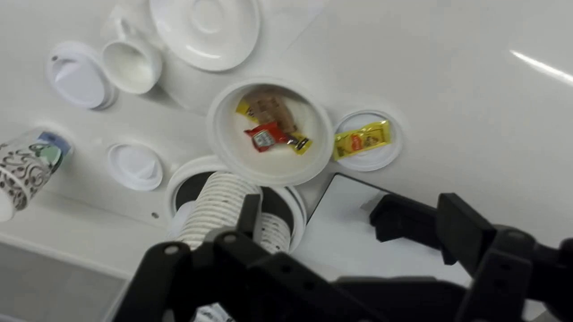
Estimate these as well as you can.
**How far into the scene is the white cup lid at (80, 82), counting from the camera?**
42.9 centimetres

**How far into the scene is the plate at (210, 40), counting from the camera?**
38.0 centimetres

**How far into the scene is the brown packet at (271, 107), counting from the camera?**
41.0 centimetres

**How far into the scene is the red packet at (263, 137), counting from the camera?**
42.9 centimetres

